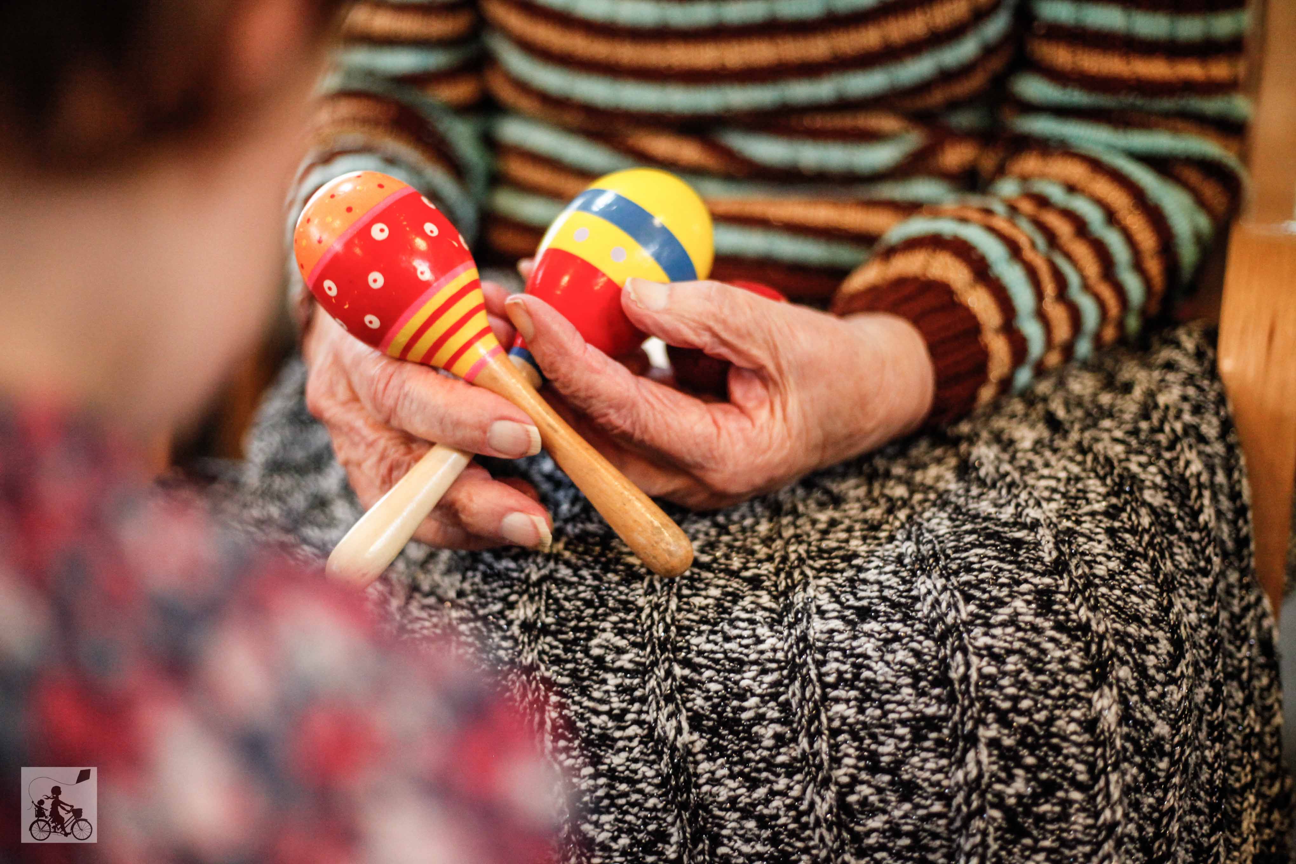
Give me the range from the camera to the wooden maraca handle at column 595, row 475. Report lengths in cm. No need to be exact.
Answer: It's roughly 30 cm from the lens.
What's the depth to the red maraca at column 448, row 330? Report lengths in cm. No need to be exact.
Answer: The red maraca at column 448, row 330 sits about 30 cm away.
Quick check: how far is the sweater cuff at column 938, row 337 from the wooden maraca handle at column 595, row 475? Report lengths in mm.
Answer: Approximately 149 mm.
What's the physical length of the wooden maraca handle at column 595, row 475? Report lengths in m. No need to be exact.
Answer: It's about 0.09 m long.
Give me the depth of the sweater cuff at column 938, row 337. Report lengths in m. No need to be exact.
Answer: That's 0.37 m.
